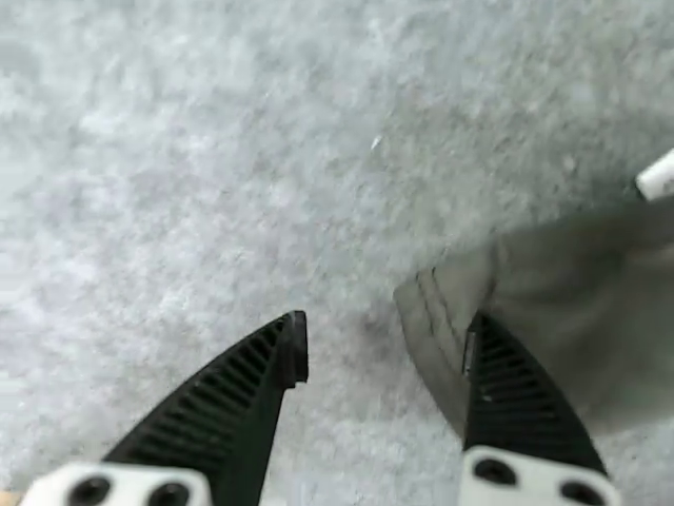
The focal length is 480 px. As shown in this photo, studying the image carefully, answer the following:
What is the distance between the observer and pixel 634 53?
12.3 centimetres

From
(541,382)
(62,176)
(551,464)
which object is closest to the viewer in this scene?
(551,464)

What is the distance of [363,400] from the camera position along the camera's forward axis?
18.8 centimetres

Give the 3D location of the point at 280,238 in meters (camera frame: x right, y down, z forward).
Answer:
(-0.014, -0.003, 0.155)

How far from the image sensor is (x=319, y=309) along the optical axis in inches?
6.62

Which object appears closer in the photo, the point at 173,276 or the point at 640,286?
the point at 640,286

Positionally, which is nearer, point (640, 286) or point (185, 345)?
point (640, 286)

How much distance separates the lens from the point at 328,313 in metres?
0.17

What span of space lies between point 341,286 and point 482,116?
0.227 feet

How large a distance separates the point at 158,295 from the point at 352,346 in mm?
72

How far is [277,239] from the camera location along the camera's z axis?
0.510 ft

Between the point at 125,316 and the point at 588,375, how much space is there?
0.498ft

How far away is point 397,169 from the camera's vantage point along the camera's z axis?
0.14 metres

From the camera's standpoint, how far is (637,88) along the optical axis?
0.419 ft

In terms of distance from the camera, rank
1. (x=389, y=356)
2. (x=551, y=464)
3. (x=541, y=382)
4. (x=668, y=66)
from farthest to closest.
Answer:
1. (x=389, y=356)
2. (x=668, y=66)
3. (x=541, y=382)
4. (x=551, y=464)

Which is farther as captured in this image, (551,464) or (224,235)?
(224,235)

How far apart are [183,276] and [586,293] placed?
0.12m

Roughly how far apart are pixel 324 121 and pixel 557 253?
7.5 cm

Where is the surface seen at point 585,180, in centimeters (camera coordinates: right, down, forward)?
(7.6, -1.9, 14.0)

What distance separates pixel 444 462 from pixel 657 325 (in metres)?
0.11

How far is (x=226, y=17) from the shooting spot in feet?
0.41

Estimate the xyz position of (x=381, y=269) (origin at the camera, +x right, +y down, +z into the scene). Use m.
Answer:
(0.019, 0.007, 0.159)

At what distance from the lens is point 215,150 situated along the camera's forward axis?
0.463 ft
